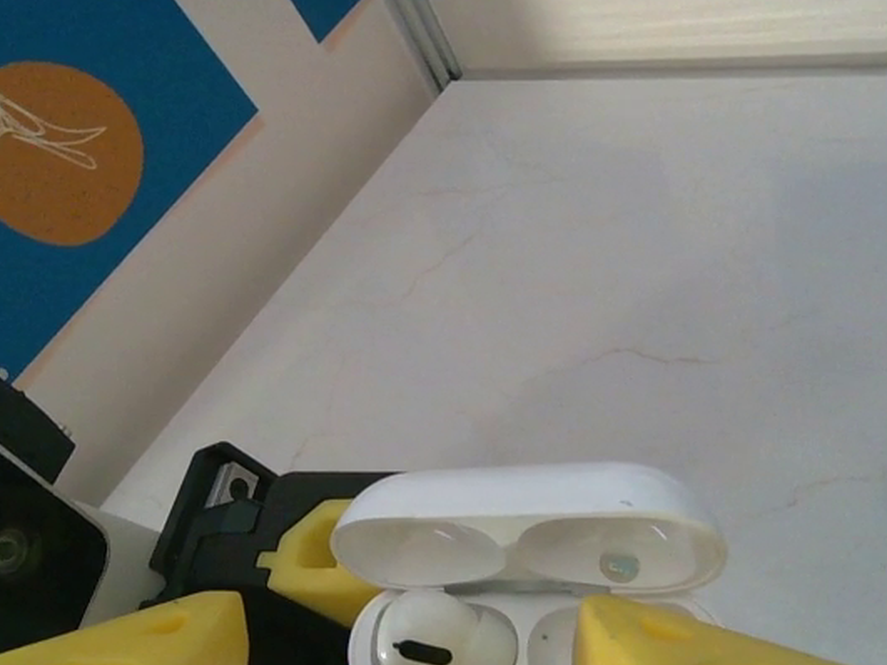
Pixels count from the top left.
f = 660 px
If the case lid and the white earbud at (440, 644) were accidentally swapped, on which side of the white earbud at (440, 644) would the case lid then be, right or left? Answer: left
If your gaze crosses the photo side to side and lands on the white earbud at (440, 644) later than the case lid, which edge is it heading toward, right or left? Answer: left
